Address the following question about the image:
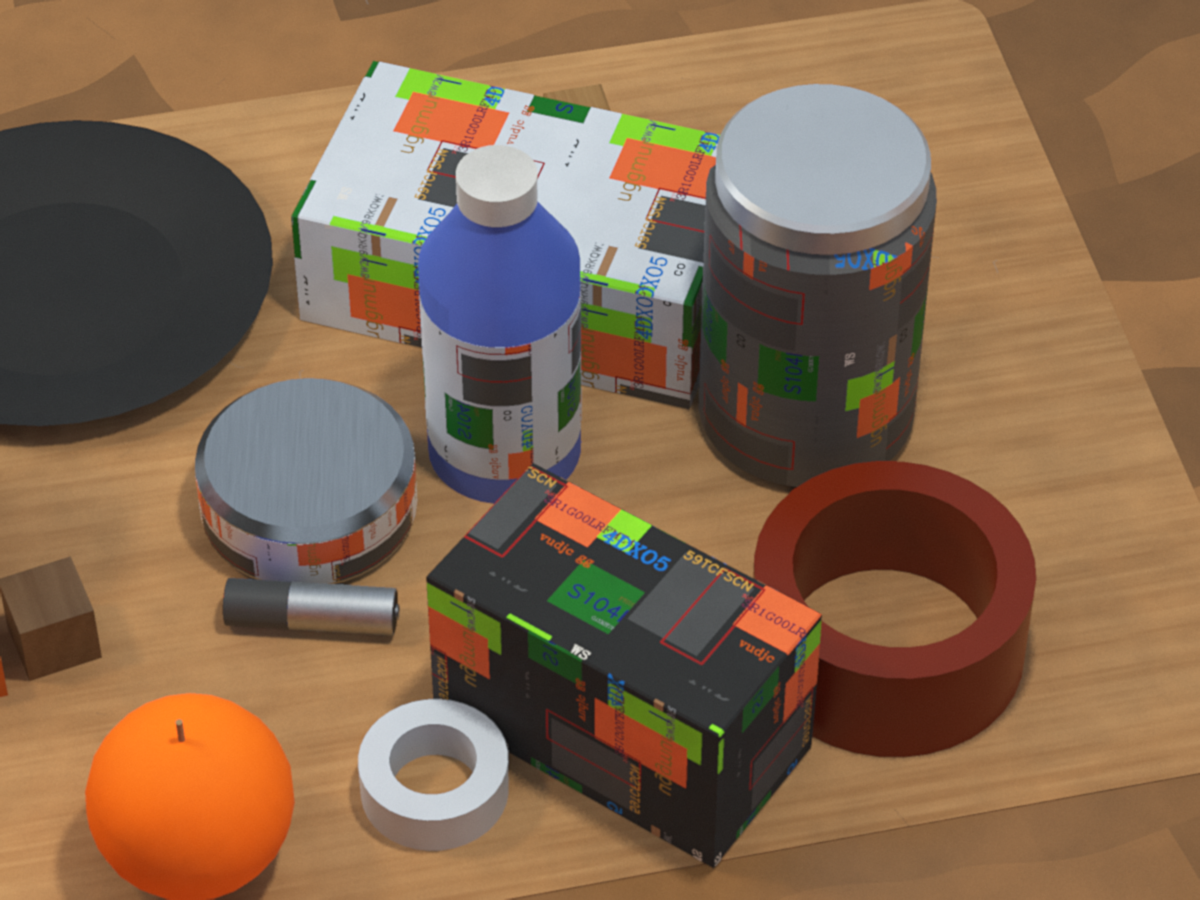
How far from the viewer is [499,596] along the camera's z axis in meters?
1.228

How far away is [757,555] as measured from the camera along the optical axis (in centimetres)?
128.3

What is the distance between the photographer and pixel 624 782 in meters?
1.246

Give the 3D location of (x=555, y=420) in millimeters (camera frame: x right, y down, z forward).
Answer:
(-17, -11, 1338)

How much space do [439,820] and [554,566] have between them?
0.100 meters

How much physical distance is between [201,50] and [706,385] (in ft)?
1.058

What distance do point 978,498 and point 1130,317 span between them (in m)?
0.168

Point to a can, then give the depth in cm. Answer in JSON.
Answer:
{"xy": [306, 481], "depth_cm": 132.4}

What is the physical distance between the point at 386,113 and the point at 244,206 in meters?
0.077

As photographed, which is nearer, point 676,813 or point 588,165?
point 676,813

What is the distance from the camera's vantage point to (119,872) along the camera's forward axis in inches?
47.82

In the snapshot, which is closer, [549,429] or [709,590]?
[709,590]

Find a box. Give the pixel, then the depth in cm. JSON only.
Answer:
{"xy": [625, 661], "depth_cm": 120.9}

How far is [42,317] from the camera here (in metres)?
1.425

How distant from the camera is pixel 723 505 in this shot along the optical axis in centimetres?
136.3

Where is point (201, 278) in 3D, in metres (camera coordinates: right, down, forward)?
(-0.166, -0.071, 1.435)

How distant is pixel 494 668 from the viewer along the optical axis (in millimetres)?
1248

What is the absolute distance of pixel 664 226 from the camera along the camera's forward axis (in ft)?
4.524
